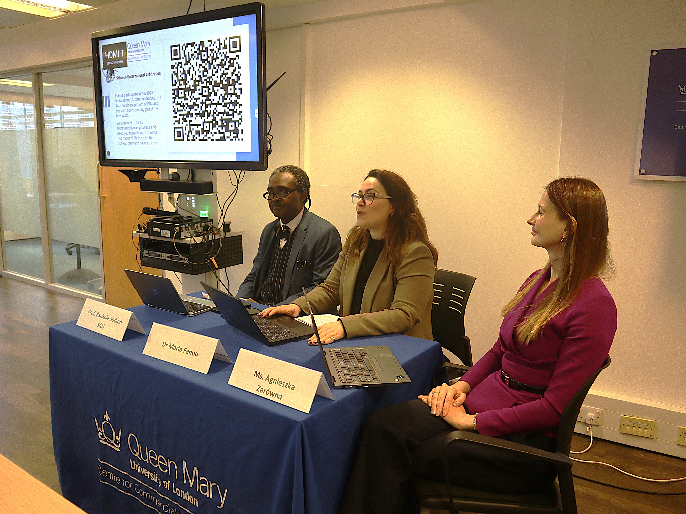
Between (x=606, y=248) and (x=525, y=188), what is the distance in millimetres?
1419

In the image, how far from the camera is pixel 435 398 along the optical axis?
63.4 inches

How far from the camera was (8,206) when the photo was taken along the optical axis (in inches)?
242

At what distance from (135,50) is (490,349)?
8.54 ft

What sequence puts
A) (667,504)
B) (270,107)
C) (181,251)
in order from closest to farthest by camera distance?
(667,504)
(181,251)
(270,107)

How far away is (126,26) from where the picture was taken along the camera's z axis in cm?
290

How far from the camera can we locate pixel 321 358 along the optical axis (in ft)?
5.25

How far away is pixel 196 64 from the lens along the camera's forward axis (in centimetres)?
274

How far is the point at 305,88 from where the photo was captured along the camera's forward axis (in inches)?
143

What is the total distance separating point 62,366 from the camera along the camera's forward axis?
6.30 ft

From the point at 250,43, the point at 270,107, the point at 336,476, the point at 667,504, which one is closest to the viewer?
the point at 336,476

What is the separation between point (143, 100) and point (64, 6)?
182 centimetres

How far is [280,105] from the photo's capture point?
12.5 feet

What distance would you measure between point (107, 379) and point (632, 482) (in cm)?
233

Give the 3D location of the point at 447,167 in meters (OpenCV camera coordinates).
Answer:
(0.66, -0.56, 3.13)

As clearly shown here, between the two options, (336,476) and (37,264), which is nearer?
(336,476)

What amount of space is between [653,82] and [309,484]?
95.7 inches

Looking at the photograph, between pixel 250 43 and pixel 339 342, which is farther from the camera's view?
pixel 250 43

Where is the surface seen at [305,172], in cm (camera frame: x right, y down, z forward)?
(-25, -55, 326)

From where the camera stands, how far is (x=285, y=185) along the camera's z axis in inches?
112

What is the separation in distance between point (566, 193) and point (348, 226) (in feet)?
7.02

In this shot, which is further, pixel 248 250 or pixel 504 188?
pixel 248 250

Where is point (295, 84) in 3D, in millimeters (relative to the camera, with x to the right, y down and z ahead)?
(-351, -1278, 3699)
